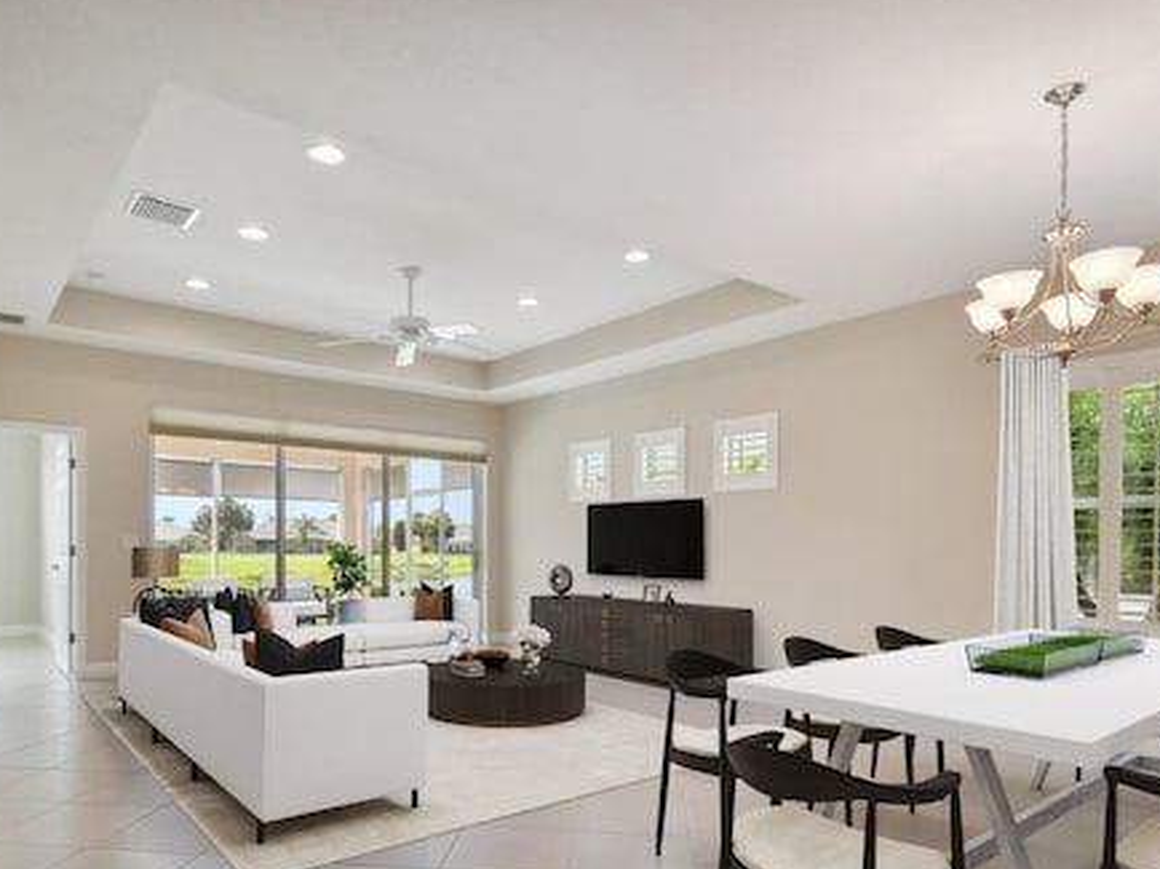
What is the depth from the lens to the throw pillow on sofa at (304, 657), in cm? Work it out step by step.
Edge pixels: (252, 652), (344, 657)
Real span across the view ≈ 40.5 cm
Apparent span = √((344 - 252)² + (657 - 652)²) = 92 px
Focal length ≈ 770 px
Distance = focal length × real span / apparent span = 770 × 40.5 / 92 = 339.0 cm
